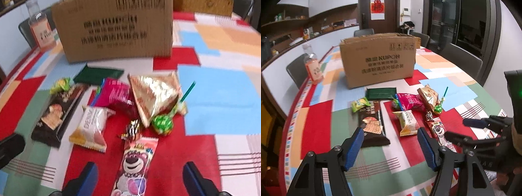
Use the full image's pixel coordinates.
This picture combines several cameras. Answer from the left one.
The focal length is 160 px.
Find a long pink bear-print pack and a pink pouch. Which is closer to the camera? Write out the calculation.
Long pink bear-print pack: pixel (133, 180), depth ~ 16.0 cm
Pink pouch: pixel (115, 95), depth ~ 21.0 cm
Compare the depths: 16.0 < 21.0
Closer to the camera: long pink bear-print pack
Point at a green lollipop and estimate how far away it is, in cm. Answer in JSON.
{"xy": [162, 124], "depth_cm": 18.9}
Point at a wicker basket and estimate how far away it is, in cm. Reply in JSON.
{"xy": [202, 2], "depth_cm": 47.5}
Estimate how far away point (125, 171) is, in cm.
16.7
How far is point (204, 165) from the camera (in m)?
0.17
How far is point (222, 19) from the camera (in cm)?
48.1
